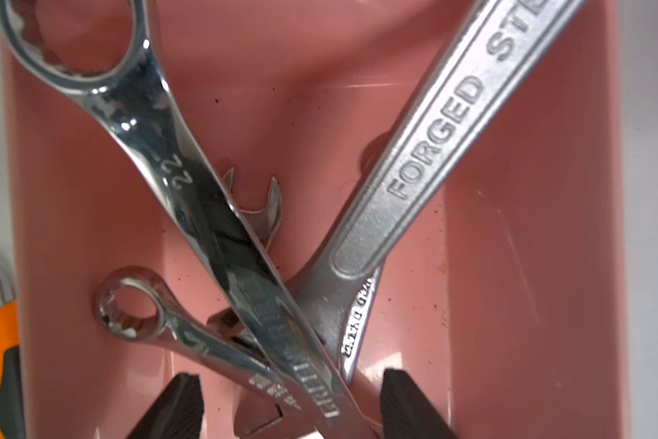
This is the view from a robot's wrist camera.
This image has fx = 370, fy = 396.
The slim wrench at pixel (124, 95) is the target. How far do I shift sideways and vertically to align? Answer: Move 4.1 centimetres left and 6.6 centimetres up to align with the slim wrench at pixel (124, 95).
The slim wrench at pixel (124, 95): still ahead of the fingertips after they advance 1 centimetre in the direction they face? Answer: yep
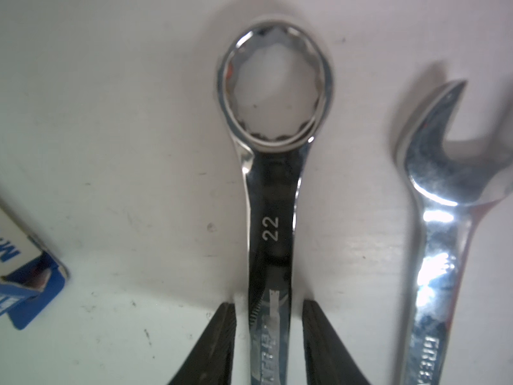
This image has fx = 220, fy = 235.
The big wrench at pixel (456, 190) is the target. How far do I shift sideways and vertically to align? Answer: Move 5.9 centimetres right and 5.7 centimetres up to align with the big wrench at pixel (456, 190).
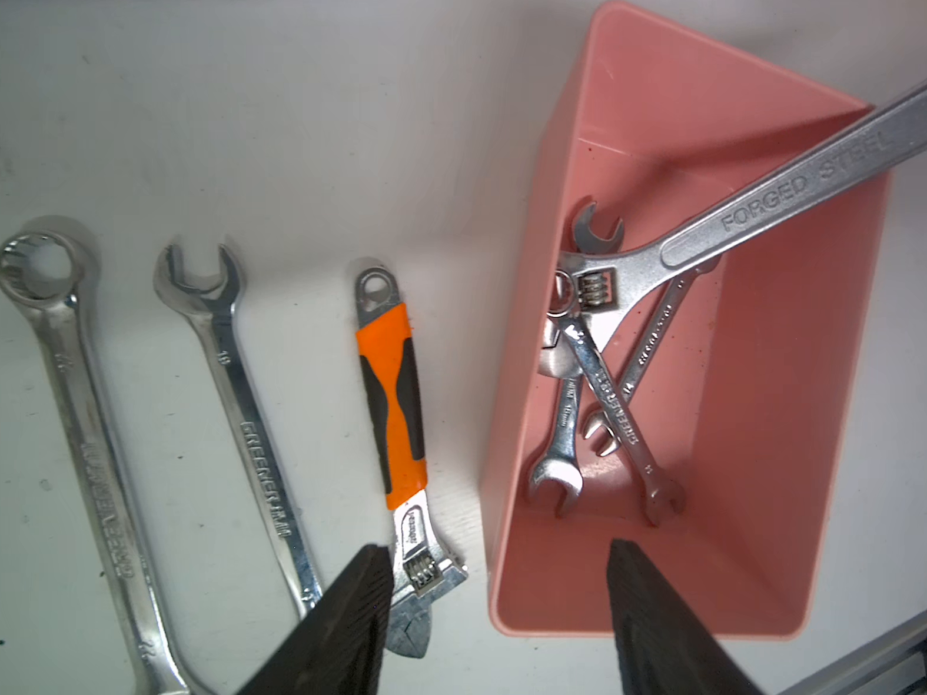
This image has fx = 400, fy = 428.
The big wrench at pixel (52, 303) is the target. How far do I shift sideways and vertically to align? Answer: Move 21.0 centimetres left and 1.8 centimetres up to align with the big wrench at pixel (52, 303).
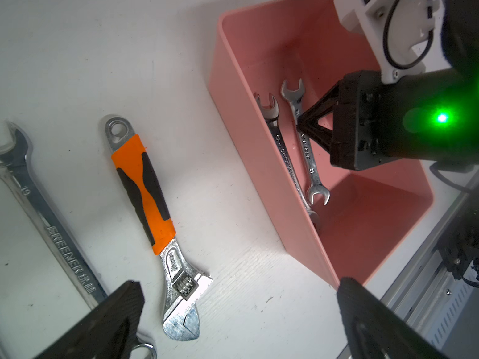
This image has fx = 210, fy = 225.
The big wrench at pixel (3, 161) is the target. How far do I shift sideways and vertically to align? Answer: Move 18.5 centimetres left and 2.2 centimetres up to align with the big wrench at pixel (3, 161).
